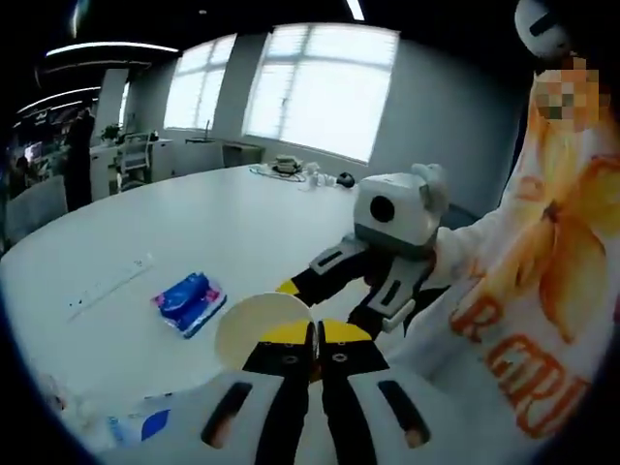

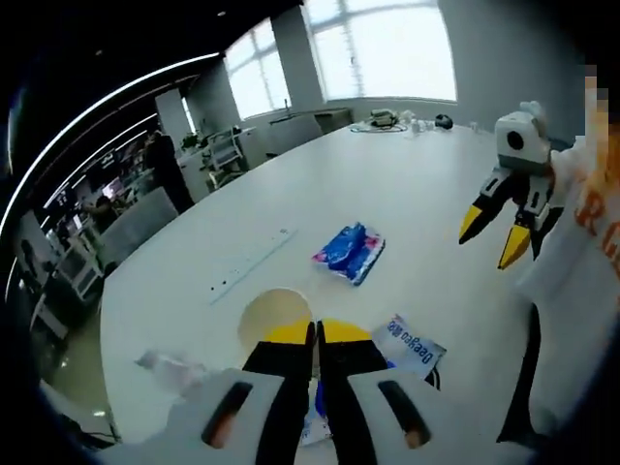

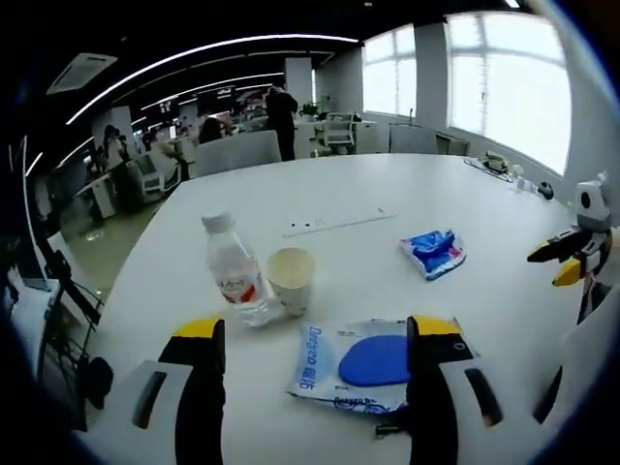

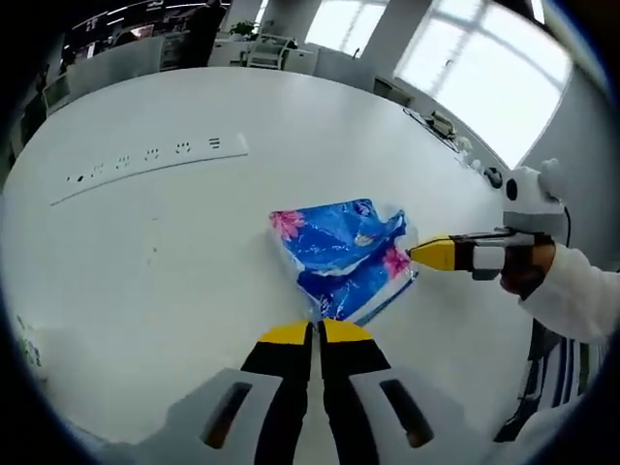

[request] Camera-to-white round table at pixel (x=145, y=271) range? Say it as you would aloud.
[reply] Eleven centimetres
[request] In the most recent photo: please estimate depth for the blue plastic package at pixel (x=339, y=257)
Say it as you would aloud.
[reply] Sixteen centimetres
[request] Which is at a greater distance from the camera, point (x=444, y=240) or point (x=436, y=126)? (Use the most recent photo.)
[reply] Point (x=436, y=126)
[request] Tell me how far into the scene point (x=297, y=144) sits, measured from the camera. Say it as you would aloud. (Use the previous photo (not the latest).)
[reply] Two hundred ninety-eight centimetres
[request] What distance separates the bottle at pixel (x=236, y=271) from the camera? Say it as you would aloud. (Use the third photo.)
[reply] Twenty centimetres
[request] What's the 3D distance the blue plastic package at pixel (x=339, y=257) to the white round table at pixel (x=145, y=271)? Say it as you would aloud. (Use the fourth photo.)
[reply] Fifteen centimetres
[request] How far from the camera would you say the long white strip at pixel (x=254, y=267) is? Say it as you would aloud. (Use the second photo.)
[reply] Forty-four centimetres
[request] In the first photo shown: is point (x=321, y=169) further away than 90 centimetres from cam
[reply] Yes
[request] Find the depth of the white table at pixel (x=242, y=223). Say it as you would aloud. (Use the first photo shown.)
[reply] Sixty-five centimetres
